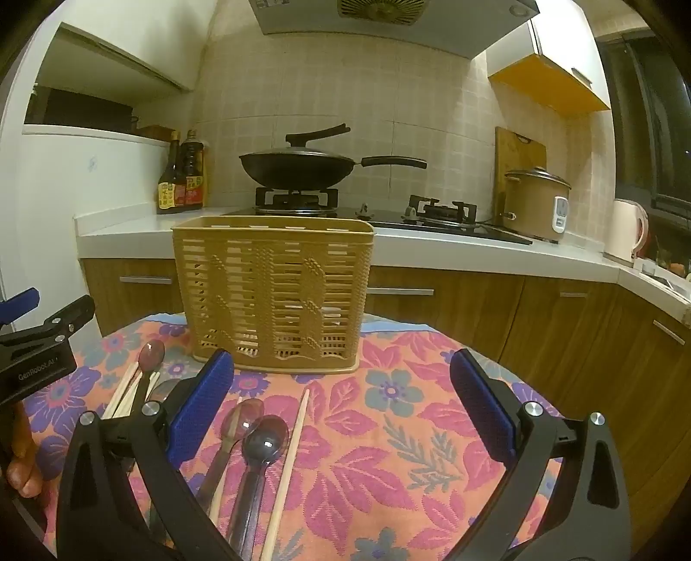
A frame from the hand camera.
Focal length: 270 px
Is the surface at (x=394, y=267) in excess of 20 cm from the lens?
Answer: Yes
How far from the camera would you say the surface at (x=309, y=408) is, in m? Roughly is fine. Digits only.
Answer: 0.21
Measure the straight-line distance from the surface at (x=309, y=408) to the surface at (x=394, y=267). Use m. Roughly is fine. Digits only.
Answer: 0.28
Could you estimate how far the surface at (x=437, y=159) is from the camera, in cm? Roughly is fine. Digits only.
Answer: 92
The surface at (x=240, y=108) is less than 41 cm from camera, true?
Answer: No
